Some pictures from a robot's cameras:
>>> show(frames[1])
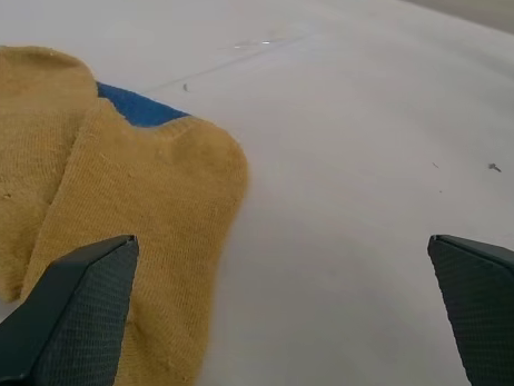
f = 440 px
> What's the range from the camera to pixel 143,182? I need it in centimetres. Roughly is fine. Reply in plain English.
Looking through the camera, pixel 143,182 is about 18 cm away.
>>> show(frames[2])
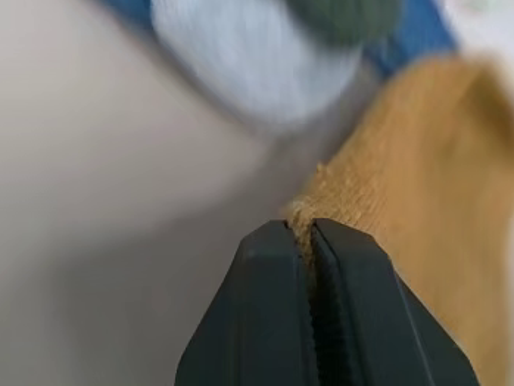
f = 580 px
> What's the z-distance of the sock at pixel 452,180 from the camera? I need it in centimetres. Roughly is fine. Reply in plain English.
The distance from the camera to the sock at pixel 452,180 is 18 cm.
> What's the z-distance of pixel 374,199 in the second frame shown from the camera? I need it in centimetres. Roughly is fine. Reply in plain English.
The depth of pixel 374,199 in the second frame shown is 13 cm.
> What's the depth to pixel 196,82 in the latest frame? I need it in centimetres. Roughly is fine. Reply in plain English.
The depth at pixel 196,82 in the latest frame is 14 cm.
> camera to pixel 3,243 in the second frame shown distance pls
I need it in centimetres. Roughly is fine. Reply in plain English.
The distance between the lens and pixel 3,243 in the second frame shown is 9 cm.
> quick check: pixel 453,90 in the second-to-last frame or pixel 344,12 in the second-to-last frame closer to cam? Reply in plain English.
Comparing pixel 453,90 in the second-to-last frame and pixel 344,12 in the second-to-last frame, the smaller distance from the camera belongs to pixel 453,90 in the second-to-last frame.
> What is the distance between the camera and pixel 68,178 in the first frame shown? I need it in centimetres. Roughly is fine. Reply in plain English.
The depth at pixel 68,178 in the first frame shown is 16 cm.
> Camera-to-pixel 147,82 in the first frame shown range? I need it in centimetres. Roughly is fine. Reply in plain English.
The camera sees pixel 147,82 in the first frame shown at a depth of 29 cm.
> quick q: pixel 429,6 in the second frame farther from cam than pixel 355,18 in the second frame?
Yes
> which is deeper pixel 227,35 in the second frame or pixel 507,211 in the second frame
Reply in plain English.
Measured from the camera, the farther of pixel 227,35 in the second frame and pixel 507,211 in the second frame is pixel 507,211 in the second frame.
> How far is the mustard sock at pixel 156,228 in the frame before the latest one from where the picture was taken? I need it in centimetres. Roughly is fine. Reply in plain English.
The z-distance from the camera to the mustard sock at pixel 156,228 in the frame before the latest one is 17 cm.
